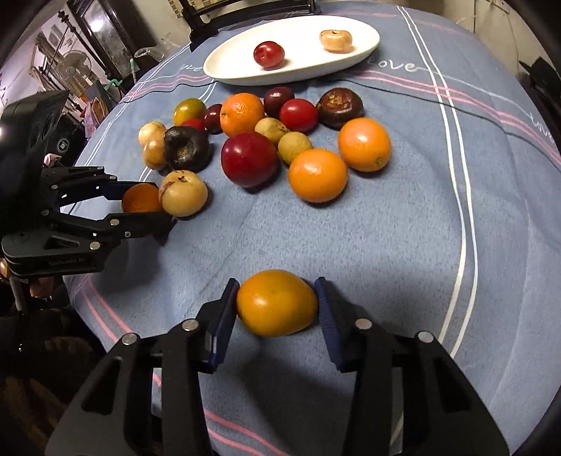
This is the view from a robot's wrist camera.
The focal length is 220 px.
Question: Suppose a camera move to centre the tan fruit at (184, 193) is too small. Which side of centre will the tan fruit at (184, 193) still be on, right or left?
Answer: Left.

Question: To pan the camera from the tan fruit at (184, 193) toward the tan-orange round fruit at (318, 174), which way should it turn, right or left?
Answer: Right.

